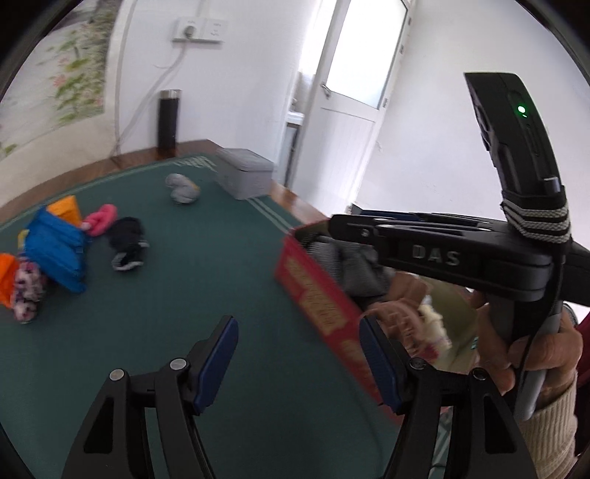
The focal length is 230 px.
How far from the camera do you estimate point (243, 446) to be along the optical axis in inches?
5.16

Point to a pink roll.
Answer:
(101, 219)

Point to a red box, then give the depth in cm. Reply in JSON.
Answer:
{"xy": [313, 295], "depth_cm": 22.3}

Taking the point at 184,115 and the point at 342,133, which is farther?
the point at 342,133

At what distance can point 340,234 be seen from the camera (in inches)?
6.16

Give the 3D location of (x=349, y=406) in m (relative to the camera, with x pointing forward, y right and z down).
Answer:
(0.176, 0.048, 0.137)

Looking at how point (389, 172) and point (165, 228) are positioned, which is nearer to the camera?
point (165, 228)

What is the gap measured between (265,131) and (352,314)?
2.864ft

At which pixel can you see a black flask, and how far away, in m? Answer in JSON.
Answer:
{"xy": [169, 118], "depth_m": 0.492}

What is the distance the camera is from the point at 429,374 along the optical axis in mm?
64

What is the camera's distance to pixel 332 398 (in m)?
0.180

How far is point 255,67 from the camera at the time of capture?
0.583 m

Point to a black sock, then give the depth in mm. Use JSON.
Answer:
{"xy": [127, 243], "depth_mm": 214}

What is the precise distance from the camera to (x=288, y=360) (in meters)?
0.201

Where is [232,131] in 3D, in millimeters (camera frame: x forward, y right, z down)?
(723, -247, -477)

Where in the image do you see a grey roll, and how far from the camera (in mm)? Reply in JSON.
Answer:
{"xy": [183, 188], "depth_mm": 326}

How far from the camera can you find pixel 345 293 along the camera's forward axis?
0.679 ft

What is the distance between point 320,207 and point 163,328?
125.1 centimetres

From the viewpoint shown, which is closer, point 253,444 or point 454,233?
point 454,233

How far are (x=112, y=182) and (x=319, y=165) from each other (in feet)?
3.006

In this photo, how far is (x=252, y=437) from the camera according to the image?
138 millimetres

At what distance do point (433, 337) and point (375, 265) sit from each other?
0.320 ft

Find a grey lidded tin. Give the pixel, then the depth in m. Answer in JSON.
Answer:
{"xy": [245, 171], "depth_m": 0.356}
